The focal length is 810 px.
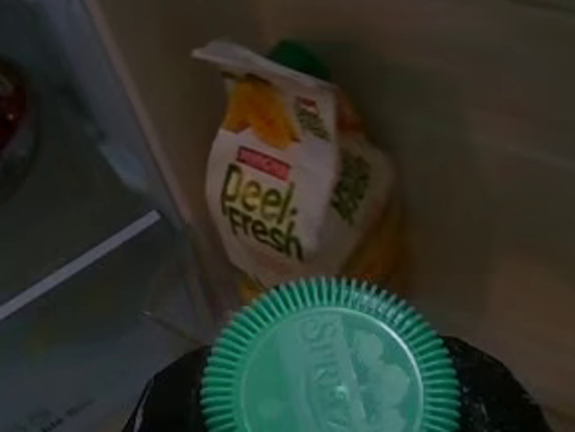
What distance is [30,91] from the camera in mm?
610

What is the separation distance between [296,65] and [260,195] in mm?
58

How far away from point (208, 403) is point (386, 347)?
0.069 ft

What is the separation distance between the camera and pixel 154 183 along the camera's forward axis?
409mm

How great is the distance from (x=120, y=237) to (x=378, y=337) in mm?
505

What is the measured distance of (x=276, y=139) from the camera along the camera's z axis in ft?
1.119

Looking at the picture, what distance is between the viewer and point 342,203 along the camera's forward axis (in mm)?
340

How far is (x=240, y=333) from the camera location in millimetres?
93

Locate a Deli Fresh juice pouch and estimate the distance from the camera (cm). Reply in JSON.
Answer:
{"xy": [298, 185], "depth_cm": 33.9}

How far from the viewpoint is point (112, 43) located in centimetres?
34.0

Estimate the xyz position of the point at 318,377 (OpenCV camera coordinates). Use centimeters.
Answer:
(0.3, 1.8, 8.9)

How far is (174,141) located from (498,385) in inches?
12.23

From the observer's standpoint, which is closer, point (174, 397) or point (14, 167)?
point (174, 397)

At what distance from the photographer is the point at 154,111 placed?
1.218 ft

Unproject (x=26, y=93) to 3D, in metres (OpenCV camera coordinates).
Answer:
(-0.200, -0.094, 0.602)

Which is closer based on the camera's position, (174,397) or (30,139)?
(174,397)

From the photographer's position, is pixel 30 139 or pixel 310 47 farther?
pixel 30 139

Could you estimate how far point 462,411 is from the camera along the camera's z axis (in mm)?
89
